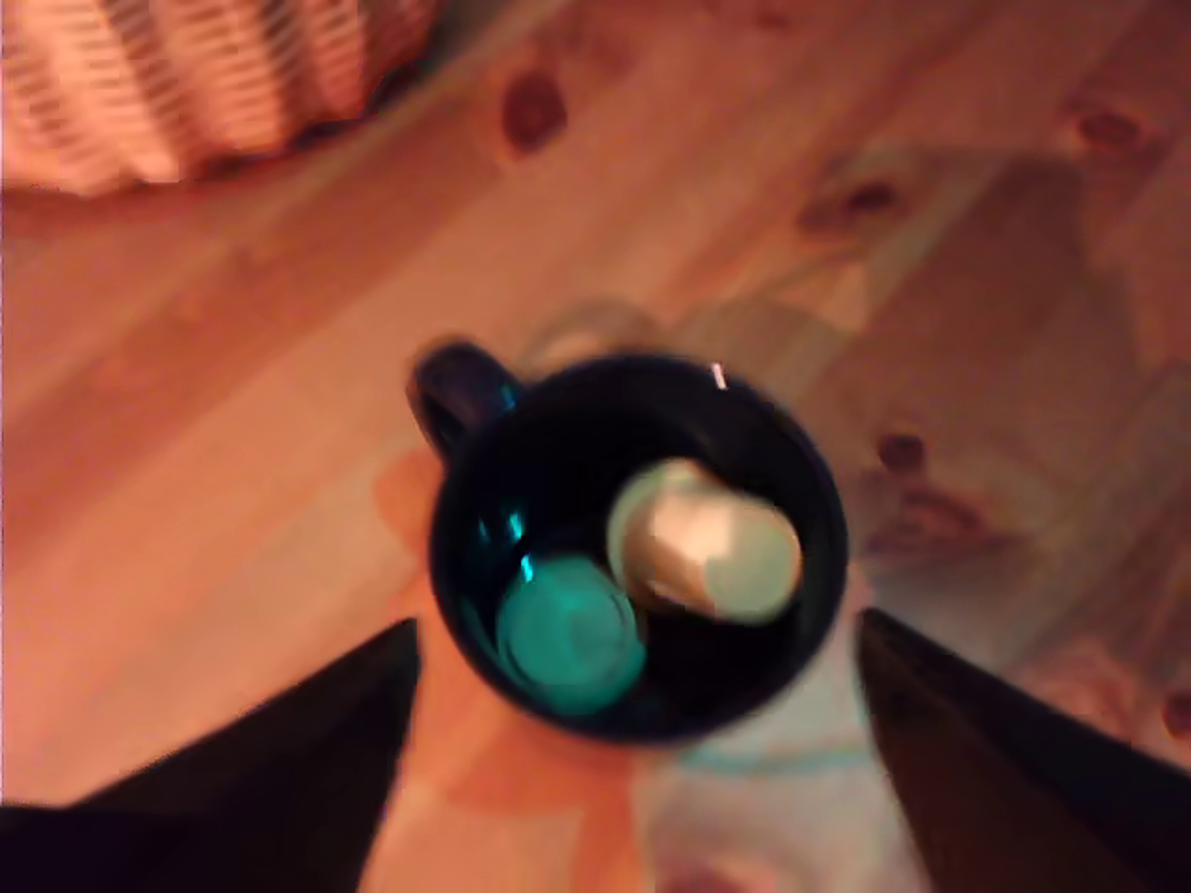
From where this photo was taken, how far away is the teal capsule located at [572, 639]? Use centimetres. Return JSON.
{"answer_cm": 20.2}
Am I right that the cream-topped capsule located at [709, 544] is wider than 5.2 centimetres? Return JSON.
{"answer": false}
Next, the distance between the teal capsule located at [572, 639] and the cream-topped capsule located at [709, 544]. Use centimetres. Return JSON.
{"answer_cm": 4.5}
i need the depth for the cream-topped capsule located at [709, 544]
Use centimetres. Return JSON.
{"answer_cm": 18.0}
